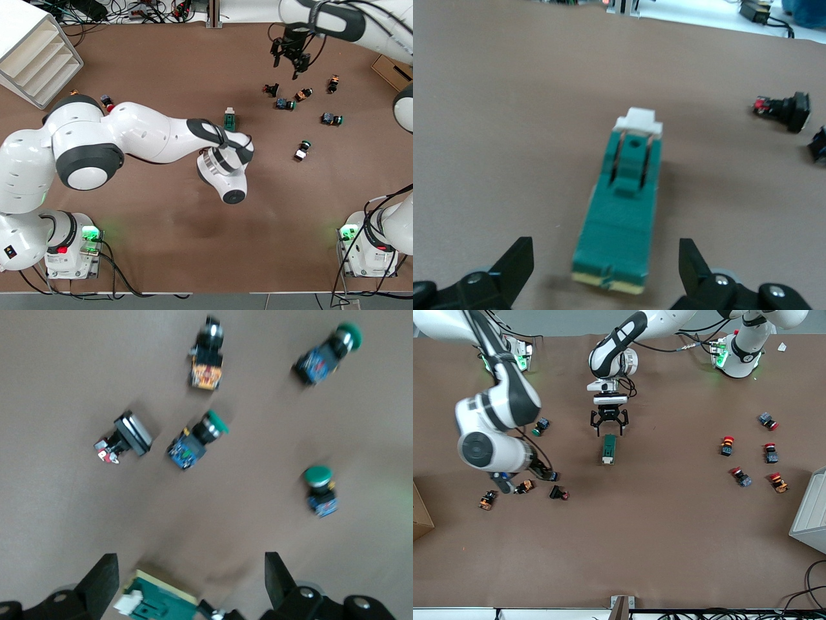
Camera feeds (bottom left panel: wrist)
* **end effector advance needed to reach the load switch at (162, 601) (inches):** 7
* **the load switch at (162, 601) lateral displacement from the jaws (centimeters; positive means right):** -5
